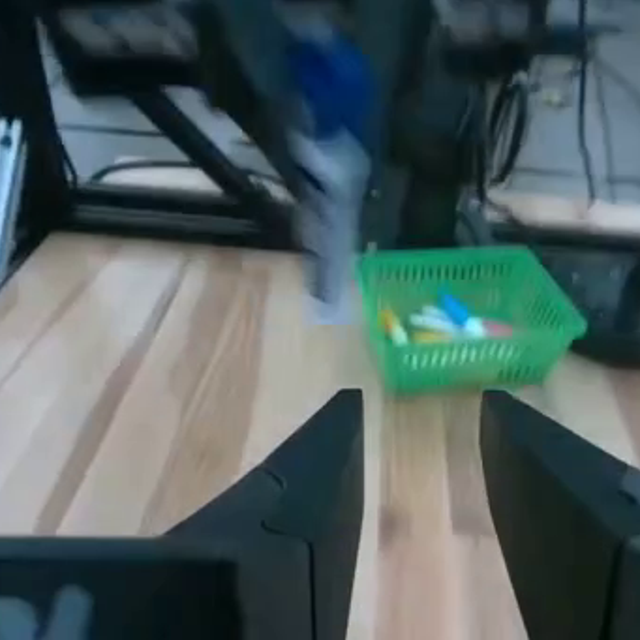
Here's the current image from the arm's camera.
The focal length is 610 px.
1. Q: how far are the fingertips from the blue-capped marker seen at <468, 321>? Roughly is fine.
39 cm
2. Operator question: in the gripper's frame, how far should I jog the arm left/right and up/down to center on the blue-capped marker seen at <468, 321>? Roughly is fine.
7 cm to the right, 13 cm down
